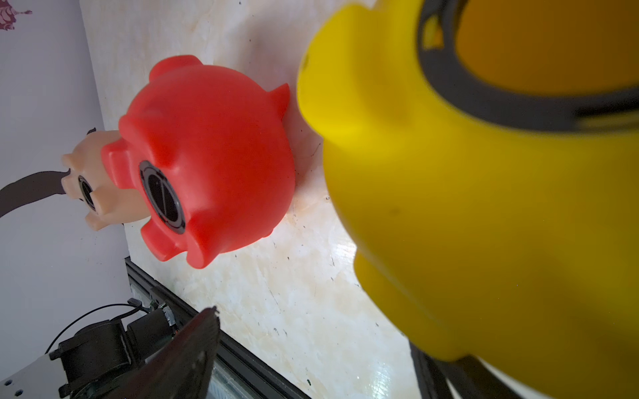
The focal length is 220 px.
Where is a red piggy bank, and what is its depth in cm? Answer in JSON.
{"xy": [200, 151], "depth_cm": 10.8}
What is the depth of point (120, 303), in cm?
61.6
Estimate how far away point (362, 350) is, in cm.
17.7
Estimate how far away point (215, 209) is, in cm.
11.5
